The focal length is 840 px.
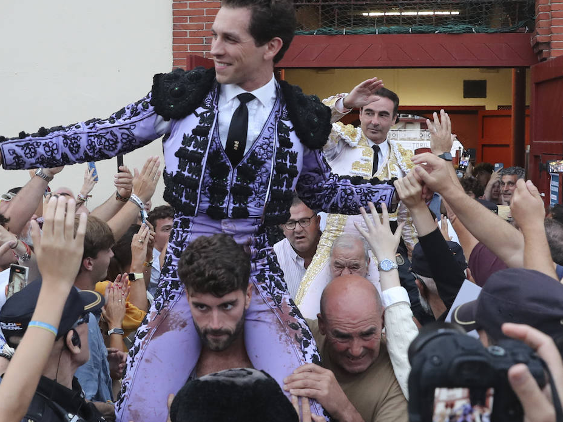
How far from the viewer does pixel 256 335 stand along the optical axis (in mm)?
3288

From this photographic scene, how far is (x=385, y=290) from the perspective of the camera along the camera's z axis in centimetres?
354

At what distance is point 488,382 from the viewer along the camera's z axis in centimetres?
155

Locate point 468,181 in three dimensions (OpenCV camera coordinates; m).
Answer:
(1.83, -0.29, 8.26)

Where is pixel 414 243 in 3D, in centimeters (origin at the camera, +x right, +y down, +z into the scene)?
(94, 23, 593)

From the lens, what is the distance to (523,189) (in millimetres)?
2997

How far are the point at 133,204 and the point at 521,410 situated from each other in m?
3.98

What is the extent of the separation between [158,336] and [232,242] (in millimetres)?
477

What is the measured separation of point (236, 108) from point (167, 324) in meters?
0.90

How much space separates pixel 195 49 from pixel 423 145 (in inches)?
109

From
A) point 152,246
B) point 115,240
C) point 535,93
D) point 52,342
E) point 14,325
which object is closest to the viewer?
point 52,342

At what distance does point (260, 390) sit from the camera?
2538mm

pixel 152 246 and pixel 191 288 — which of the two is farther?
pixel 152 246

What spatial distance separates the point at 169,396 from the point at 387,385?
0.89 meters

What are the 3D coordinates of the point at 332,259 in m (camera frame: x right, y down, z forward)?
(0.30, 0.29, 4.91)

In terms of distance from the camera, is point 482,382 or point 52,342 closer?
point 482,382

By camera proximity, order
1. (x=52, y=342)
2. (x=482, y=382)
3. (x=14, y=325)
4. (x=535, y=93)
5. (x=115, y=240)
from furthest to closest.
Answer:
(x=535, y=93), (x=115, y=240), (x=14, y=325), (x=52, y=342), (x=482, y=382)

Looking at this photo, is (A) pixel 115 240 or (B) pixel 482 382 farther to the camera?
(A) pixel 115 240

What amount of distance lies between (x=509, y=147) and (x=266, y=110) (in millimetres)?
12742

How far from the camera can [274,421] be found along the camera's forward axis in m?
2.51

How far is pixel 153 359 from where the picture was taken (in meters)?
3.21

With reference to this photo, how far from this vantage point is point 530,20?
359 inches

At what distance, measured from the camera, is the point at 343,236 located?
5.00 meters
